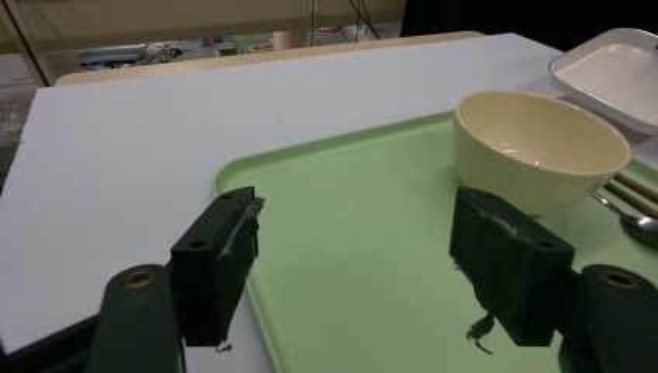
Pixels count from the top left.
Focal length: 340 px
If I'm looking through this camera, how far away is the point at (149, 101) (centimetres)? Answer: Approximately 38.7 centimetres
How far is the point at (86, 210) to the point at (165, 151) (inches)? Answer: Approximately 3.4 inches
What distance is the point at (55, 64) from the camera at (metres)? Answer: Approximately 1.432 metres
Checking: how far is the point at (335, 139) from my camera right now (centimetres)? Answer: Approximately 32.4 centimetres
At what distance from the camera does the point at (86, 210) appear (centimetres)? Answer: Approximately 25.7 centimetres
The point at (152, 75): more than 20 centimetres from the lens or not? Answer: Yes
